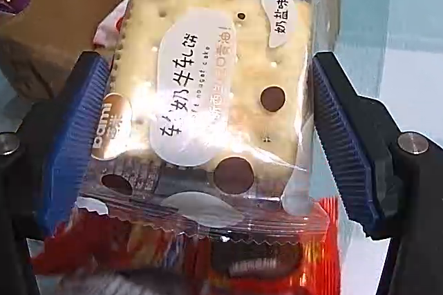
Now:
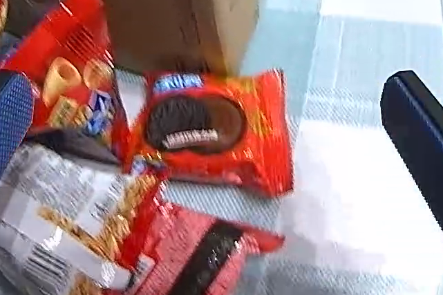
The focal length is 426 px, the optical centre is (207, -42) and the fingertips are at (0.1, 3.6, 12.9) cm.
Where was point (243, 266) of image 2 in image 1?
out of view
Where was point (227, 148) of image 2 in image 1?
[284, 276]
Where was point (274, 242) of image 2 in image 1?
out of view
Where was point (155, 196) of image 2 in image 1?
out of view
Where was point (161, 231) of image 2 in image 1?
out of view
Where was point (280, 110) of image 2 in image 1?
[333, 235]
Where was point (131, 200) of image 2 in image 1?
out of view
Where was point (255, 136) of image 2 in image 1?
[309, 263]
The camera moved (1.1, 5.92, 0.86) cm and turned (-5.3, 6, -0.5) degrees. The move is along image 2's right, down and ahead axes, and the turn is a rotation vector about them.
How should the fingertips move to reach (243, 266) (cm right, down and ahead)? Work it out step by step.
In image 1: out of view, so can't triangulate
Depth by eye ≈ 15.6 cm
Right of the camera ≈ 1.6 cm
Down from the camera ≈ 14.1 cm
Offset = (right, down, depth) − fingertips = (1.6, 14.1, 15.6) − (0.1, 3.6, 12.9) = (1.5, 10.5, 2.7) cm
Would closing now pinch that exact spot? no
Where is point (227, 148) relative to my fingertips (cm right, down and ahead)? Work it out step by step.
In image 1: (284, 276)
Lens distortion: too large to triangulate
Depth by eye ≈ 18.0 cm
Right of the camera ≈ 0.9 cm
Down from the camera ≈ 8.7 cm
Offset = (right, down, depth) − fingertips = (0.9, 8.7, 18.0) − (0.1, 3.6, 12.9) = (0.8, 5.1, 5.1) cm
Would closing now pinch that exact spot? no
